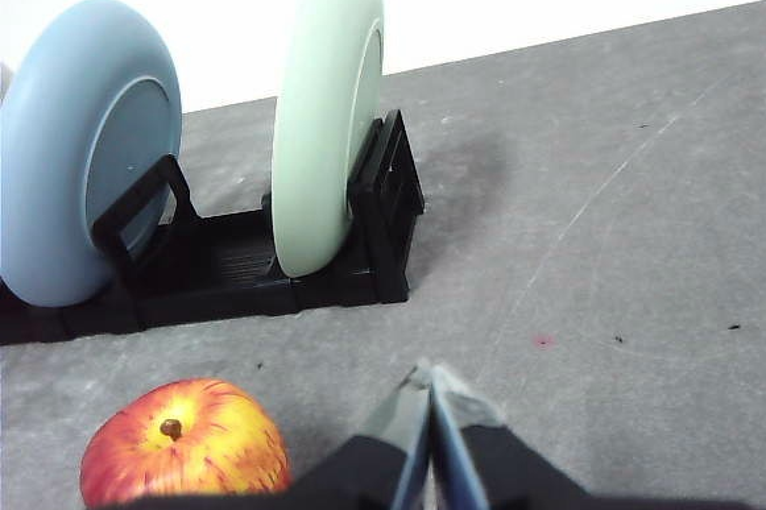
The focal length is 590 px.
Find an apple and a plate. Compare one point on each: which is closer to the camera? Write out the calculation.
Apple: at (191, 438), depth ≈ 21.1 cm
Plate: at (92, 108), depth ≈ 32.2 cm
Depths: 21.1 < 32.2
Answer: apple
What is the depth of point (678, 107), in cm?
49.1
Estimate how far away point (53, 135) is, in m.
0.302
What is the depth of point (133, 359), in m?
0.369
